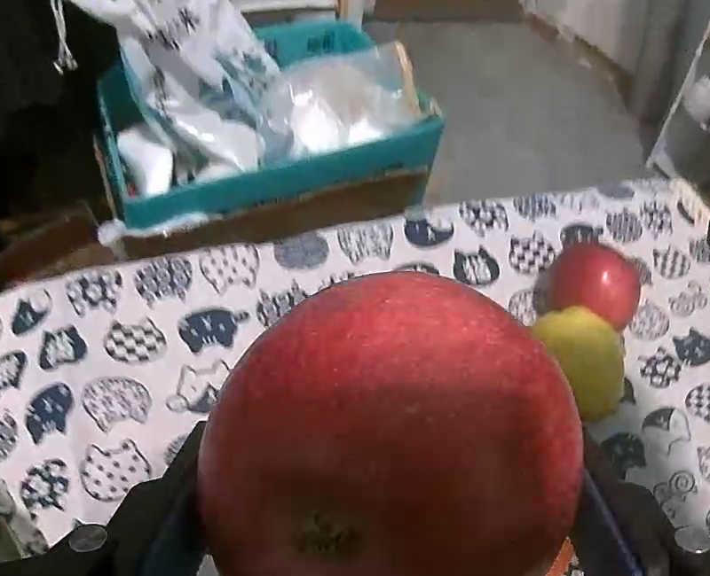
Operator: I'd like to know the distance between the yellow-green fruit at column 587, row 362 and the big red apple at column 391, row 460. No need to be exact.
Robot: 29 cm
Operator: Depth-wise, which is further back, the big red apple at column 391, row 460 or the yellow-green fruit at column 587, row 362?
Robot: the yellow-green fruit
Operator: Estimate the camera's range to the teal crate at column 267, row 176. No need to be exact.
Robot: 50 cm
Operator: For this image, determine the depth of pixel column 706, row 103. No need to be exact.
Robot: 98 cm
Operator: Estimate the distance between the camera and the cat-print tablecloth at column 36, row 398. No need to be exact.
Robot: 30 cm
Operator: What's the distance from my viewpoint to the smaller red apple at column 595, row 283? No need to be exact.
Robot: 35 cm
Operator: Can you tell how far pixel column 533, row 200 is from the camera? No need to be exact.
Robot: 46 cm
